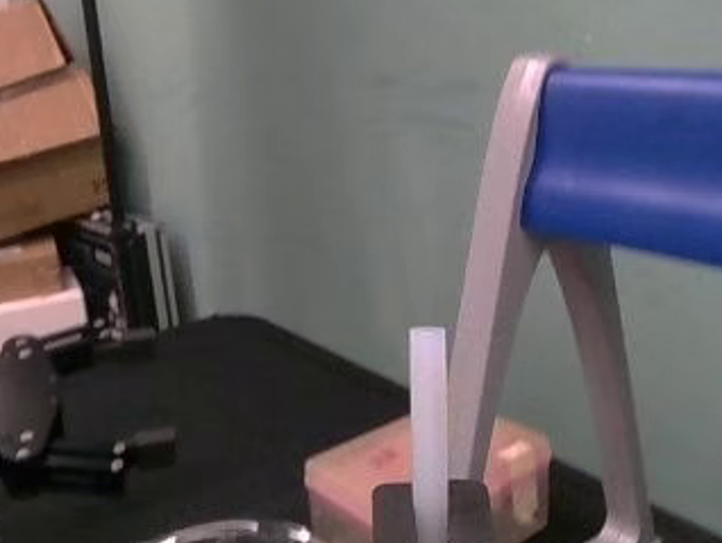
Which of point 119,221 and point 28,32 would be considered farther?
point 28,32

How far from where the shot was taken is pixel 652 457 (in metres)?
0.891

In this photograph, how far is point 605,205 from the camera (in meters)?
0.341

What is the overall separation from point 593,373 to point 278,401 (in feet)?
1.072

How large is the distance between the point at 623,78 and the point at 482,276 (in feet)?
0.328

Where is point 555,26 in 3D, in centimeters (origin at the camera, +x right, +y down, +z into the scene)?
(18.8, -23.7, 84.5)

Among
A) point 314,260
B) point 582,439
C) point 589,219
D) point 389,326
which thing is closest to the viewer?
point 589,219

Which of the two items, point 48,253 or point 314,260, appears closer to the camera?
point 314,260

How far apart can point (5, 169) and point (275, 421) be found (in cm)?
124.5

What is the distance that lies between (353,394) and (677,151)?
0.439 m

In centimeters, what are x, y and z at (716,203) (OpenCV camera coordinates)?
(12.3, -2.4, 30.6)

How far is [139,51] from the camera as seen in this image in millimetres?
1694

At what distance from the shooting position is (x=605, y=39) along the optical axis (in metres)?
0.801

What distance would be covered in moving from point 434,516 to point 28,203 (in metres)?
1.743

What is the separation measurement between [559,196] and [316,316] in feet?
3.411

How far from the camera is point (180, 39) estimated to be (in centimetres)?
154.0

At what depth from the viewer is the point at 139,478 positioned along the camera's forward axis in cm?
61.7

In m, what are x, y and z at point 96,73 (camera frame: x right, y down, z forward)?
(-0.343, -0.257, 1.146)

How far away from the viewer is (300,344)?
2.697 feet

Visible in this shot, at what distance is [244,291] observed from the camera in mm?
1580

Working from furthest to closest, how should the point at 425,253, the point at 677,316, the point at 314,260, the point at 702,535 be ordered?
the point at 314,260
the point at 425,253
the point at 677,316
the point at 702,535

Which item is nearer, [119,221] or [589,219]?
[589,219]

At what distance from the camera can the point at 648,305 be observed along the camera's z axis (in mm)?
848
